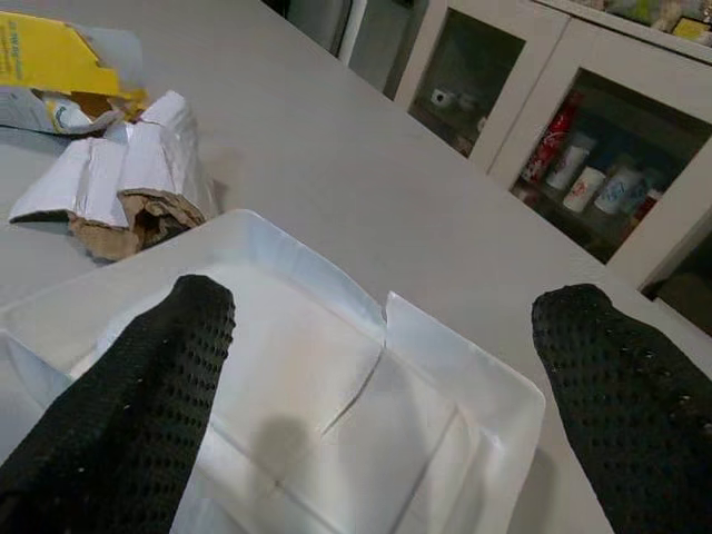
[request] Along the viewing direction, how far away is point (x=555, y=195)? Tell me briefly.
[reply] From the lens, point (x=555, y=195) is about 36.7 inches away.
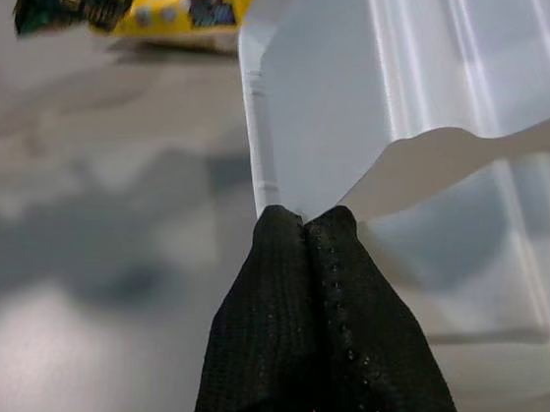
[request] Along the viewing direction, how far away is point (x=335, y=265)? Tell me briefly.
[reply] From the lens, point (x=335, y=265) is about 2.7 inches away.
